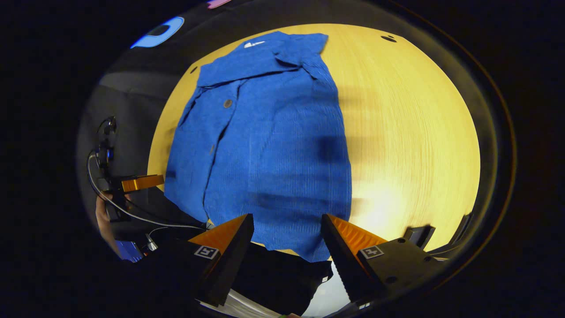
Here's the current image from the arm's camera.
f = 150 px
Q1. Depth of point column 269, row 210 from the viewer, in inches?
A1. 7.5 in.

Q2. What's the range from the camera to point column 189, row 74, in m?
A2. 0.459 m.

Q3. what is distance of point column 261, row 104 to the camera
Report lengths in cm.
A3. 22.7 cm.

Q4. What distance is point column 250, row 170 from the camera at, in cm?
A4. 21.5 cm.

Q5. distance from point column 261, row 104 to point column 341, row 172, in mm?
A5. 181 mm.

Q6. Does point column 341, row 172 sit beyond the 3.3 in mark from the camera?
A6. Yep.

